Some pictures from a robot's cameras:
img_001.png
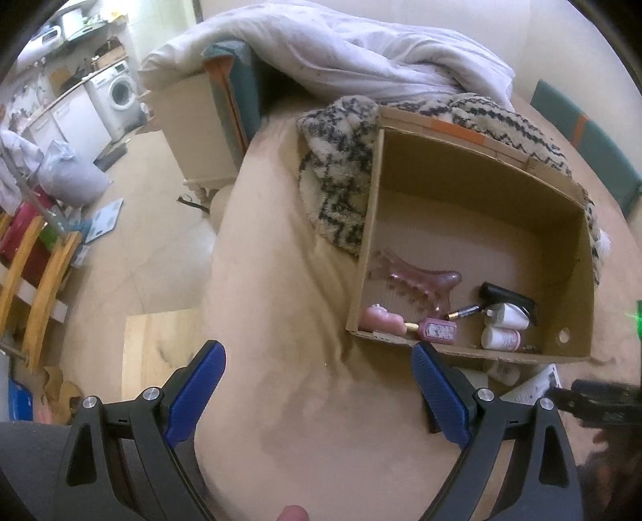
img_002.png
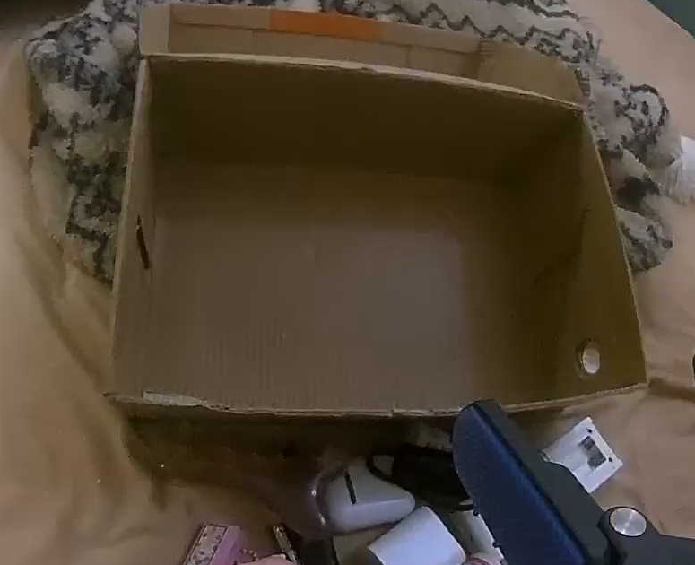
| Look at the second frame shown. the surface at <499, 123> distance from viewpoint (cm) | 35.2 |
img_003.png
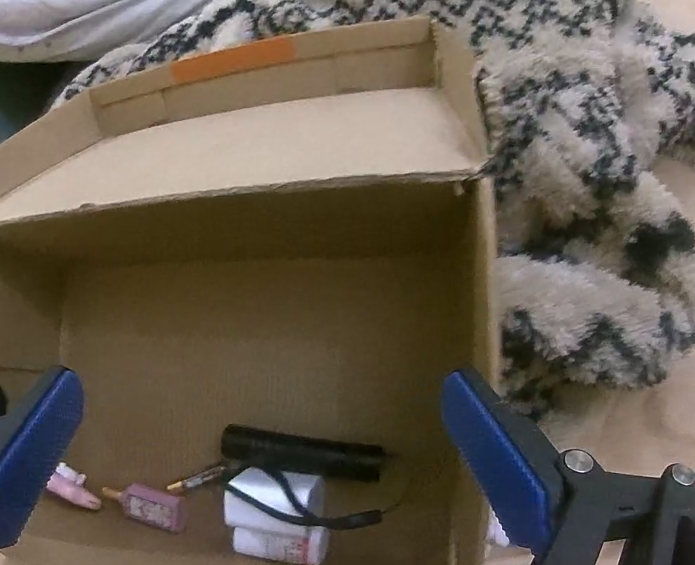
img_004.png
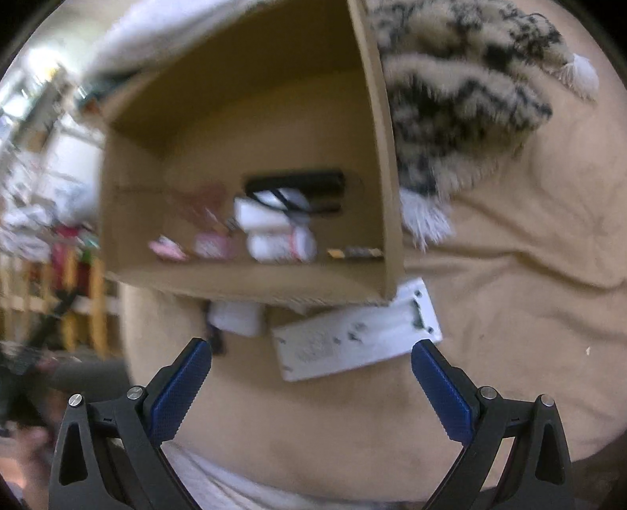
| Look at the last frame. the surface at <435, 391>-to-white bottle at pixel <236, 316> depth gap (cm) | 12.9 |
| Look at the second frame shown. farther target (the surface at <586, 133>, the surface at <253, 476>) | surface at <586, 133> |
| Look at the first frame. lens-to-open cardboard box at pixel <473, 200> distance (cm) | 25.4 |
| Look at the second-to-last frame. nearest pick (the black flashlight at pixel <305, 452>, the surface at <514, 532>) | surface at <514, 532> |
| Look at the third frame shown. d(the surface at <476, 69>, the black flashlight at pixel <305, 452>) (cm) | 19.4 |
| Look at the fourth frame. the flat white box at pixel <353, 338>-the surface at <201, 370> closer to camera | surface at <201, 370> |
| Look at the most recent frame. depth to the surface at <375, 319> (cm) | 16.1 |
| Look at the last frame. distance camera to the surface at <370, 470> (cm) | 14.1 |
